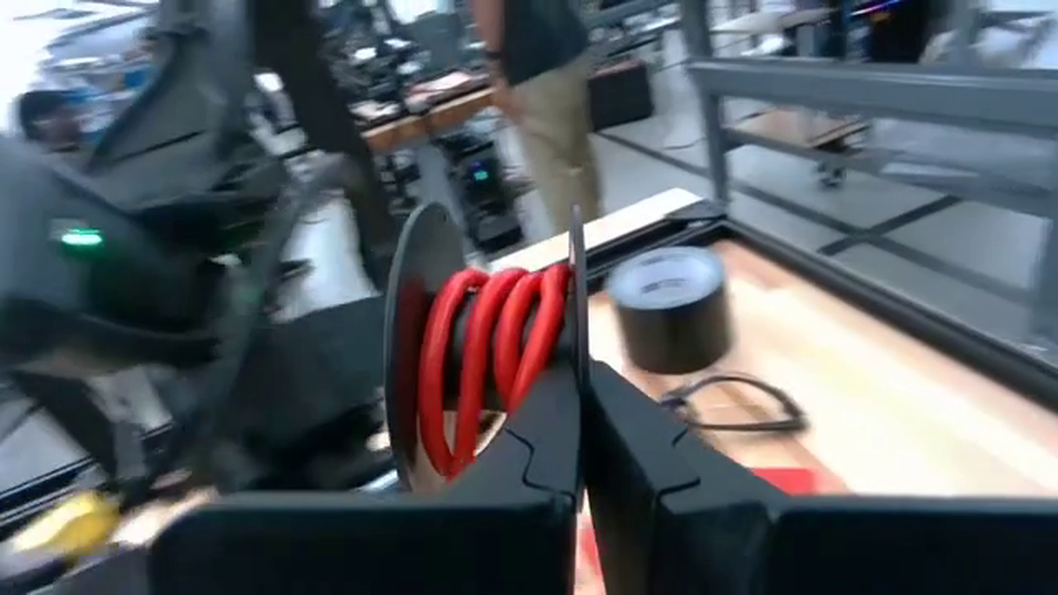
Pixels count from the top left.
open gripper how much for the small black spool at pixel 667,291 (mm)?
Approximately 91mm.
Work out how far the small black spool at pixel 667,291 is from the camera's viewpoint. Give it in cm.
Approximately 46.4cm.
